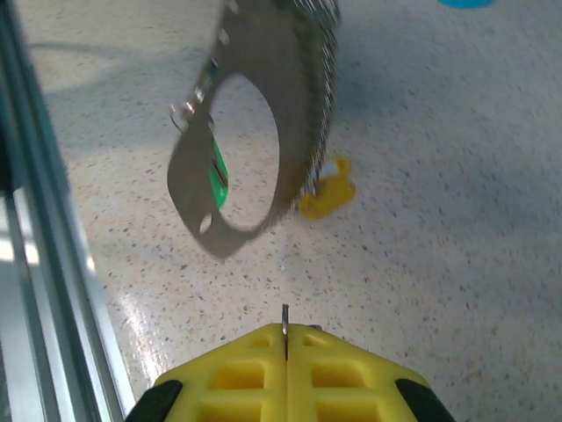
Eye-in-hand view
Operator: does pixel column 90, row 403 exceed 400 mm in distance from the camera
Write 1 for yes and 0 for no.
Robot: 0
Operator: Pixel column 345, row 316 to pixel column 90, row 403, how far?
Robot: 179 mm.
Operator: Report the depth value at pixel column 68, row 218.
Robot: 294 mm.
